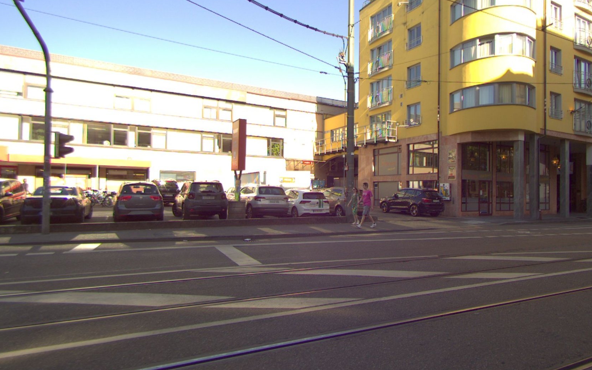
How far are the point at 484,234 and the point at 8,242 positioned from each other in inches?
600

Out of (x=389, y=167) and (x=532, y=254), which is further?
(x=389, y=167)

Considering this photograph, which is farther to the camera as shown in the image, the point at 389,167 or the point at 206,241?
the point at 389,167

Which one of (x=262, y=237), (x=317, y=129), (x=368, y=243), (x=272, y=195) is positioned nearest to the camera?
(x=368, y=243)

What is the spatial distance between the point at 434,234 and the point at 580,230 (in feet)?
22.1

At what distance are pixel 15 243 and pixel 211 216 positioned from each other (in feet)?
26.4

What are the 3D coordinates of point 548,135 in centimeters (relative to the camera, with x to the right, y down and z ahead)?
(1634, -306, 2211)

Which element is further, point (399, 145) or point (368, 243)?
point (399, 145)

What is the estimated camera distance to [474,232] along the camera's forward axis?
13659 millimetres

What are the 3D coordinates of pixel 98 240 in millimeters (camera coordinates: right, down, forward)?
(-5781, 1553, 10471)

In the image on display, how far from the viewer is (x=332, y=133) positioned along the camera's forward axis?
3699 cm

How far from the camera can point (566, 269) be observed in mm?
6735

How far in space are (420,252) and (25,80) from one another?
30832 millimetres

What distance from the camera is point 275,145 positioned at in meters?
36.3

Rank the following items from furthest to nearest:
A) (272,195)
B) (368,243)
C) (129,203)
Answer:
(272,195)
(129,203)
(368,243)

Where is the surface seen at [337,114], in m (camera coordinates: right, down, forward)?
(4.23, -6.91, 35.30)

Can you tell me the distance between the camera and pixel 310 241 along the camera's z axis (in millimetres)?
10774

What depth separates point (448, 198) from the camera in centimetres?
2204

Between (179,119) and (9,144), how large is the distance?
12032mm

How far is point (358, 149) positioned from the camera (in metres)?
30.4

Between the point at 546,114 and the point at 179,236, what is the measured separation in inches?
880

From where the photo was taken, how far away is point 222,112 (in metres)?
33.6

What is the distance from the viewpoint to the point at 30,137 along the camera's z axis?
2685 cm
